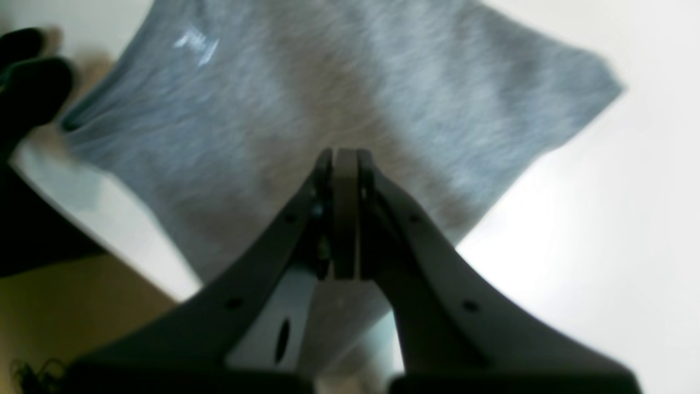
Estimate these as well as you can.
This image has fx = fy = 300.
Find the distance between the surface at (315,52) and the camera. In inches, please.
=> 7.6
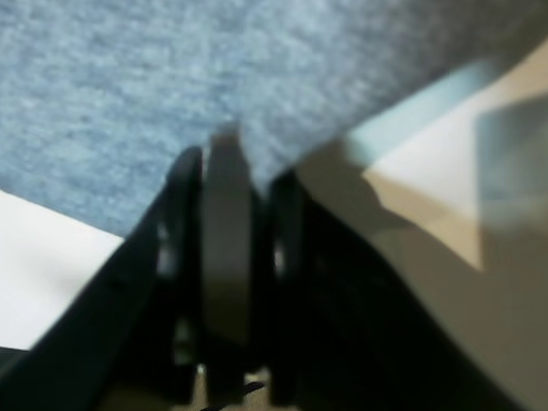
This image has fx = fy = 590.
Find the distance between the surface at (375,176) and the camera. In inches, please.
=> 4.4
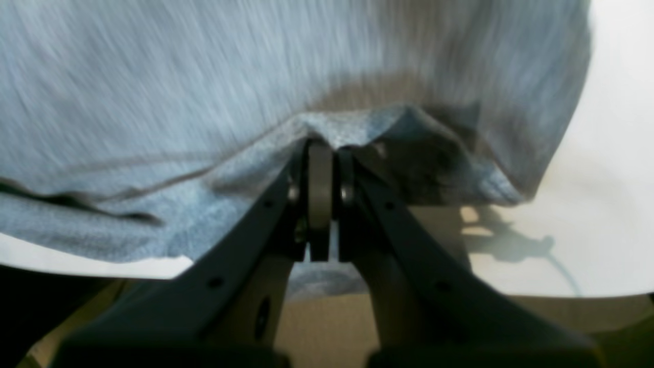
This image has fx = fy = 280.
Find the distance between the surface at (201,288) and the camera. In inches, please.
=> 2.2
